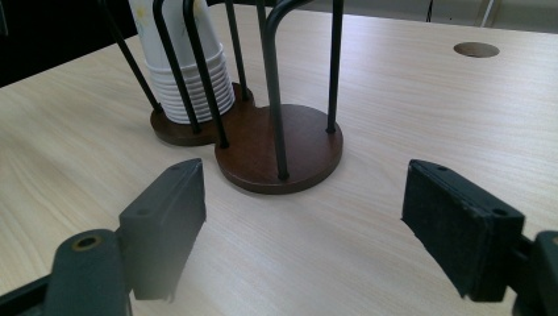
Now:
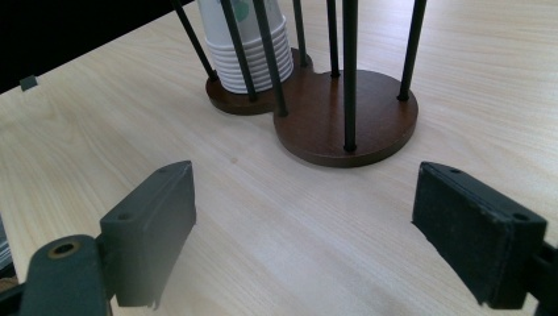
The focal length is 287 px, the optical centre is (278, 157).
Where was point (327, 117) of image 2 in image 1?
[264, 148]
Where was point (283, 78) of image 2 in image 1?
[223, 110]
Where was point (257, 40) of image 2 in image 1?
[199, 77]
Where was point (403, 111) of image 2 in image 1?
[330, 142]
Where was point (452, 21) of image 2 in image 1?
[374, 64]
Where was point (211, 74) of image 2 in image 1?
[156, 106]
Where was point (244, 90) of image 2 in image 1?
[186, 120]
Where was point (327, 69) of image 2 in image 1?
[266, 103]
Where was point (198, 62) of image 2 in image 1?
[142, 94]
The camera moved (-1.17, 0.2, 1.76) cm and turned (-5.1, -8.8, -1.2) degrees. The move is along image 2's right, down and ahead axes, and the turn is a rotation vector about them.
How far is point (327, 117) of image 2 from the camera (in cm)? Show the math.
Match in image 1: (264, 148)
Lens distortion: small
Corrected for the turn = (264, 148) rotated by (5.1, 8.8, 1.2) degrees = (309, 122)
Parallax in x = 309 − 327 = -18 px
Pixels from centre = 309 − 278 = 31 px
Depth = (focal length × move right − pixels from centre × move ahead) ÷ parallax = (287 × (-1.17) − 31 × 1.76) ÷ (-18) = (-335.79 − 54.56) ÷ (-18) = -390.35 ÷ (-18) = 21.7 cm
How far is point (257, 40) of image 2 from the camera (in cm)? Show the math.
Match in image 1: (199, 77)
Lens distortion: small
Corrected for the turn = (199, 77) rotated by (5.1, 8.8, 1.2) degrees = (245, 50)
Parallax in x = 245 − 257 = -12 px
Pixels from centre = 245 − 278 = -33 px
Depth = (focal length × move right − pixels from centre × move ahead) ÷ parallax = (287 × (-1.17) − (-33) × 1.76) ÷ (-12) = (-335.79 − (-58.08)) ÷ (-12) = -277.71 ÷ (-12) = 23.1 cm
